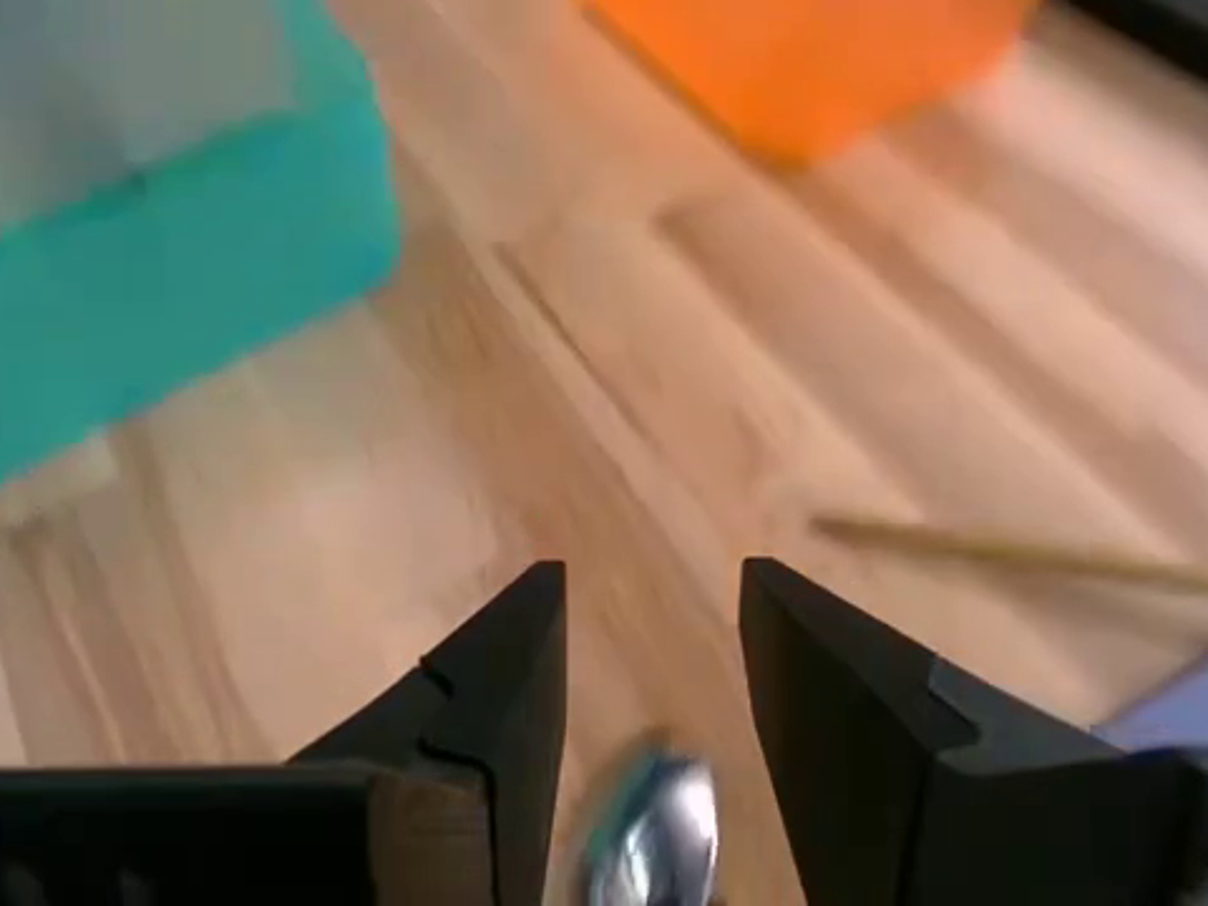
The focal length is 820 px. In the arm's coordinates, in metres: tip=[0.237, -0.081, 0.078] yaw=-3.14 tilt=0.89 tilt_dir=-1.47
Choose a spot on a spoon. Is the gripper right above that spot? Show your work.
Spoon: pixel (648, 826)
Going straight down, the gripper lands at: (673, 738)
Error right in the picture ~ -0.006 m
Error up in the picture ~ -0.019 m
Picture right, in the arm's axes = (cos(yaw), sin(yaw)) = (cos(-3.14), sin(-3.14)) = (-1.000, -0.002)
Picture up, in the arm's axes = (-sin(yaw), cos(yaw)) = (0.002, -1.000)
Move = error right * picture right + error up * picture up = -0.006 * (-1.000, -0.002) + (-0.019) * (0.002, -1.000) = (0.006, 0.019) m
Goal = tip + move = (0.237, -0.081) + (0.006, 0.019) = (0.243, -0.062) m
Length of the move = sqrt(0.006**2 + 0.019**2) = 0.01992 m
Lined up (within 0.02 m)? 0.01992 < 0.02, so yes
